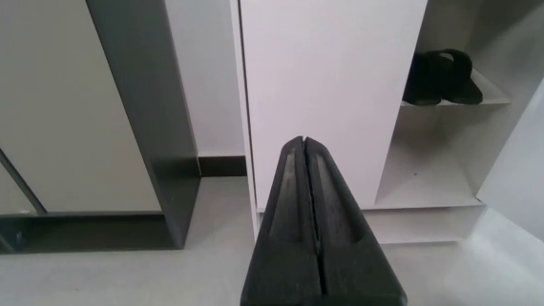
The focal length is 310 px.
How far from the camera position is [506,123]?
543 millimetres

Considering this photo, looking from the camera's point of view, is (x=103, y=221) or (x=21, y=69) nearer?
(x=21, y=69)

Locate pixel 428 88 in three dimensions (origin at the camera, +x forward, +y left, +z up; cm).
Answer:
(54.6, -26.8, 11.2)

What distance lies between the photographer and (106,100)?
46.6cm

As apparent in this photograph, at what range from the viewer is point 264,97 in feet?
1.538

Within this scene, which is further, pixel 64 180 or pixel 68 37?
pixel 64 180

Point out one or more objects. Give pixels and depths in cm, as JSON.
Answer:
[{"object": "black slippers", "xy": [447, 75], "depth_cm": 57.6}, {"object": "shelf", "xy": [494, 93], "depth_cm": 55.7}]

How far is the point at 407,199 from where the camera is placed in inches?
24.93

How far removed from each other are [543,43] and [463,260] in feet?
1.441

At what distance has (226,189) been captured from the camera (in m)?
0.840

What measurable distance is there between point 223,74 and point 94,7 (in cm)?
34.3

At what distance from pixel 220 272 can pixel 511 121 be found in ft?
2.000

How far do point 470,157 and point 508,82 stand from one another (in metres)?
0.168

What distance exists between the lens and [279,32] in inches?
16.24

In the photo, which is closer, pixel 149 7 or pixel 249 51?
pixel 249 51

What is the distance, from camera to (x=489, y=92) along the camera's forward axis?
0.561 meters

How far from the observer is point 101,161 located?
1.759 feet

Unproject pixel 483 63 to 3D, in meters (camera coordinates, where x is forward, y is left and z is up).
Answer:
(0.616, -0.412, 0.175)
